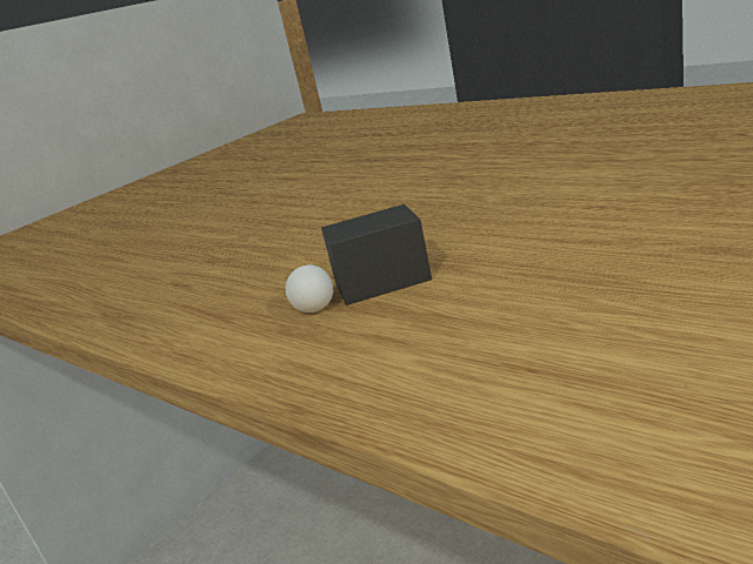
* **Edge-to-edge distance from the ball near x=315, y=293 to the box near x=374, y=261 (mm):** 6 millimeters
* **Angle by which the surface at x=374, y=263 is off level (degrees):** 90°
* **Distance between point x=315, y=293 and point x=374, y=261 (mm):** 60 millimeters
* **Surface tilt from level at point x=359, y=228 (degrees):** 1°
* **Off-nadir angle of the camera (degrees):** 66°
